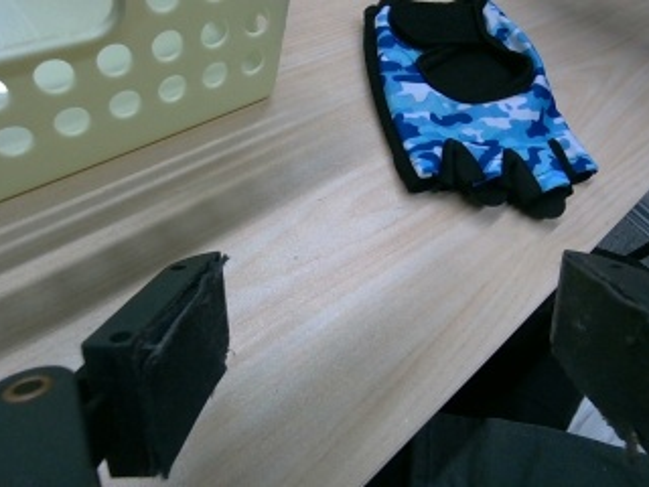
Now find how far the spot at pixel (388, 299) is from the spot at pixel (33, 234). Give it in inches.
4.1
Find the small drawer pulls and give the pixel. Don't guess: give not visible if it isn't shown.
not visible
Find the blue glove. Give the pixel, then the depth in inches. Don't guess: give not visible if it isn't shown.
(475, 100), 7.2 inches
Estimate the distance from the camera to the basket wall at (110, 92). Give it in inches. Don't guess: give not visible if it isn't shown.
5.0
